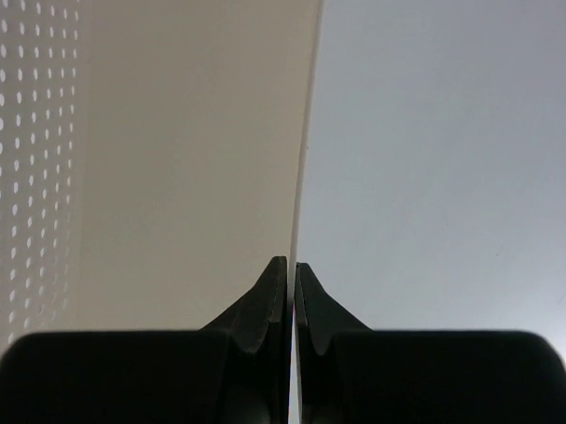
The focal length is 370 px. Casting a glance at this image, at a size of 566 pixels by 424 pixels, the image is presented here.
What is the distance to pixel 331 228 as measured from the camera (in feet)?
1.927

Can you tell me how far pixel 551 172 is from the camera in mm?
554

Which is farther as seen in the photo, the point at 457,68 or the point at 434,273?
the point at 434,273

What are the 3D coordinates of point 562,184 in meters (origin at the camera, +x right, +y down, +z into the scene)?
(0.438, -0.042, 0.557)

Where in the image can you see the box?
(173,126)

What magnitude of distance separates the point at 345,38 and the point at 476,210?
332 millimetres

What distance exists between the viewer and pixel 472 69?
53.0 cm

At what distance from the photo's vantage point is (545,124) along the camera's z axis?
0.540 metres

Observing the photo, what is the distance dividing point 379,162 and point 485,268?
0.825ft

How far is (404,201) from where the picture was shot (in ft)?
1.881

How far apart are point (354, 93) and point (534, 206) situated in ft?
1.106

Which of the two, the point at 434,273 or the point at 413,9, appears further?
the point at 434,273

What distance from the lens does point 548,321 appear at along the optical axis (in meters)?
0.602

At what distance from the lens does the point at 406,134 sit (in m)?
0.553

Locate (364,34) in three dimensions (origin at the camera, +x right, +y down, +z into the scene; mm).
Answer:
(118, -257, 527)

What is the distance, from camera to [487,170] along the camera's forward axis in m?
0.558

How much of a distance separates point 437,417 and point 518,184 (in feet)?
2.107
